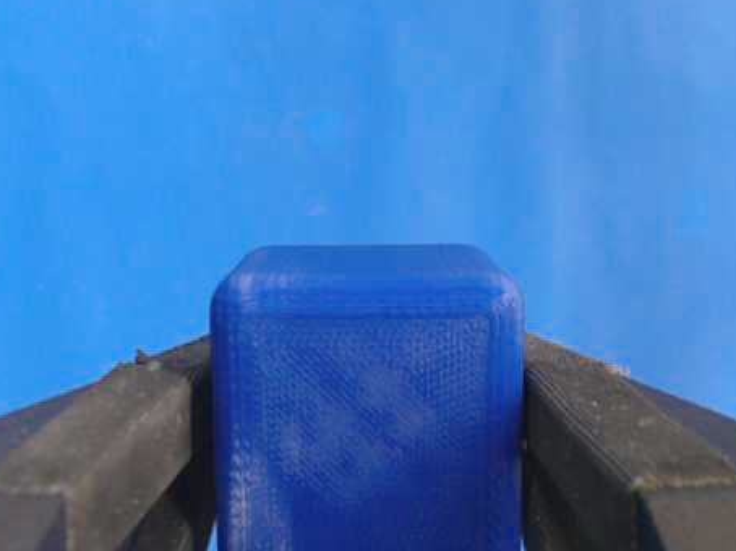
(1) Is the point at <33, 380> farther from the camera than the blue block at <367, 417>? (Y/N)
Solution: Y.
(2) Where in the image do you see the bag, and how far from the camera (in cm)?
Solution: Not visible.
